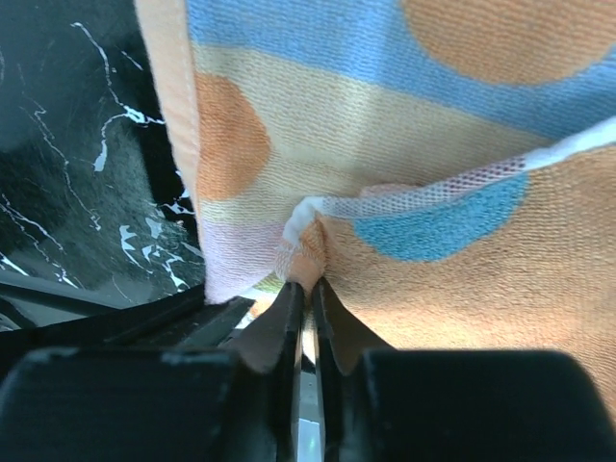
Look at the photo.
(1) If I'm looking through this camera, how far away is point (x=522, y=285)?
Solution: Looks like 0.117 m.
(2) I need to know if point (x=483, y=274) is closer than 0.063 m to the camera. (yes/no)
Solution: no
